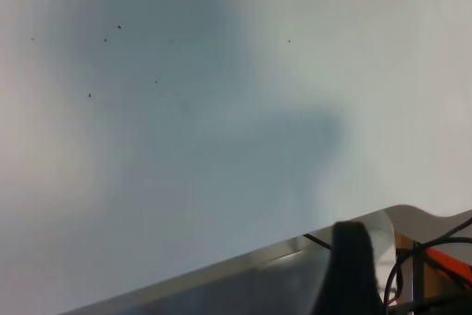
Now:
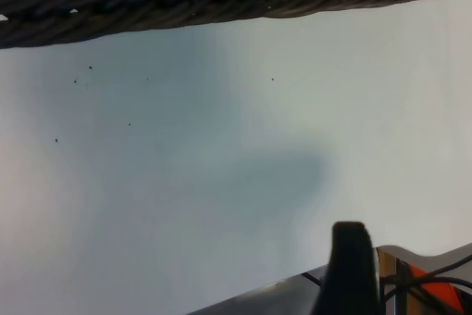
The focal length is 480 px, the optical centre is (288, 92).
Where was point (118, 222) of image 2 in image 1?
[147, 175]
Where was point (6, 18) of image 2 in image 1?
out of view
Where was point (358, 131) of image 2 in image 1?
[371, 93]
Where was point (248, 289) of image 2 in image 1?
[269, 243]
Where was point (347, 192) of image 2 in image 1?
[362, 152]
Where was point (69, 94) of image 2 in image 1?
[99, 52]
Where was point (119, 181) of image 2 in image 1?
[147, 135]
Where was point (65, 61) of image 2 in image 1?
[95, 21]
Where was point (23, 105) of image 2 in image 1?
[58, 61]
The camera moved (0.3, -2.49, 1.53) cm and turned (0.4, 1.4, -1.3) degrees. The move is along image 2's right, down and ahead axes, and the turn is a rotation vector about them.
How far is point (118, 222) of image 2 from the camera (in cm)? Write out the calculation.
Same point in image 1: (147, 175)
Lens distortion: small
Corrected for the turn = (147, 175) rotated by (-0.4, -1.4, 1.3) degrees = (132, 176)
Disparity in y = 176 - 222 = -46 px
Pixels from centre = 176 - 92 = 84 px
Depth = (focal length × move down - pixels from centre × move ahead) / disparity = (480 × (-2.49) - 84 × 1.53) / (-46) = (-1195.2 - 128.52) / (-46) = -1323.72 / (-46) = 28.8 cm
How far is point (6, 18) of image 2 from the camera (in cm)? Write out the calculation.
Same point in image 1: out of view, so can't triangulate
Depth ≈ 16.1 cm
